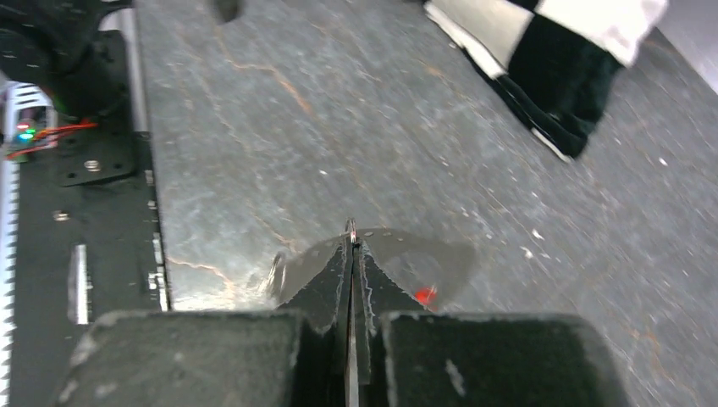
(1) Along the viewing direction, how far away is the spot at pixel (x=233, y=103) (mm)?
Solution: 404 millimetres
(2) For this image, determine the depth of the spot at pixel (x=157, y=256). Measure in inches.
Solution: 12.8 inches
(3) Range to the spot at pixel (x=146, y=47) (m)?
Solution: 0.426 metres
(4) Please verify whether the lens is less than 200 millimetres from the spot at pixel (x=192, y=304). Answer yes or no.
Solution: No
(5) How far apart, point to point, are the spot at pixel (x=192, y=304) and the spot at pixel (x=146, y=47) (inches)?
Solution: 12.2 inches
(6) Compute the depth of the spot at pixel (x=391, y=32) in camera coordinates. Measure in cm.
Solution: 47.5 centimetres
